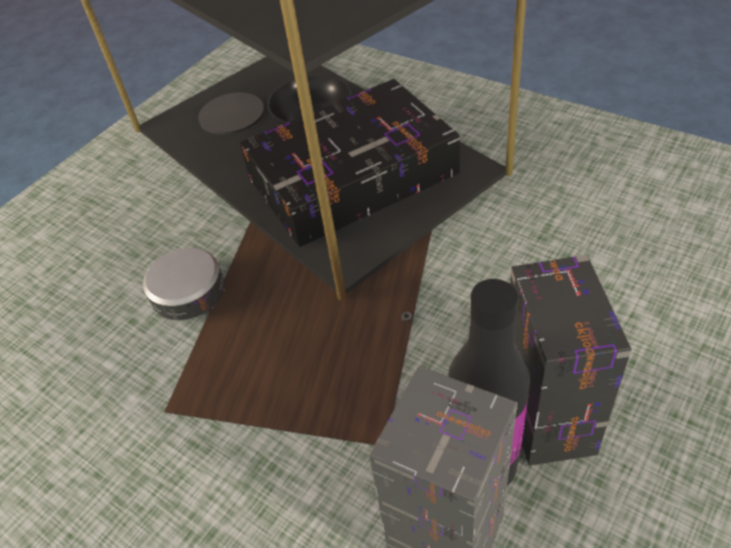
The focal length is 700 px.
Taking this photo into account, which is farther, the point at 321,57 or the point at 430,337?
the point at 430,337

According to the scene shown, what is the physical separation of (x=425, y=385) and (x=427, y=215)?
0.393 m

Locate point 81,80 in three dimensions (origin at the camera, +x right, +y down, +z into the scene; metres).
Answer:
(-1.049, -0.715, 2.572)

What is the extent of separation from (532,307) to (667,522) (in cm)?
21.9

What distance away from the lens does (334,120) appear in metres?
0.871

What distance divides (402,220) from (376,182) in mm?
57

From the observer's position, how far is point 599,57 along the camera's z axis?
2343mm

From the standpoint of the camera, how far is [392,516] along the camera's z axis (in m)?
0.495

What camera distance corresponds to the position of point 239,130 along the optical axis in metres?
0.975

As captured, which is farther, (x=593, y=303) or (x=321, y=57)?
(x=321, y=57)

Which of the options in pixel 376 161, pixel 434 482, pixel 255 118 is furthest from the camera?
pixel 255 118

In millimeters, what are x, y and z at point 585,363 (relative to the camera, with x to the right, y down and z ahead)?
(158, 65, 508)

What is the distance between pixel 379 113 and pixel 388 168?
103mm

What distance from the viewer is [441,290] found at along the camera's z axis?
76.3cm

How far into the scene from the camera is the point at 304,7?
0.621 m

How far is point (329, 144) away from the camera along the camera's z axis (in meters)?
0.840

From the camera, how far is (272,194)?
820 mm
